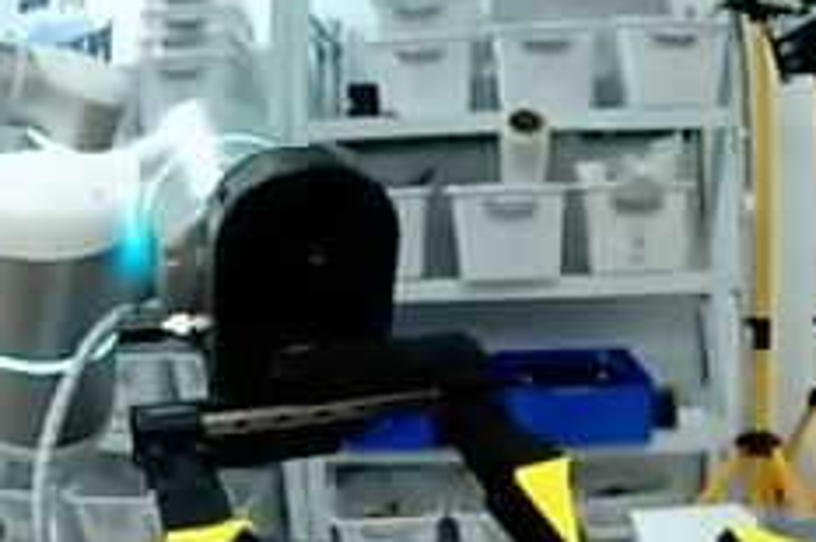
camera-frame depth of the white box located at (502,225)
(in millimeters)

1763

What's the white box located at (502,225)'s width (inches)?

9.9

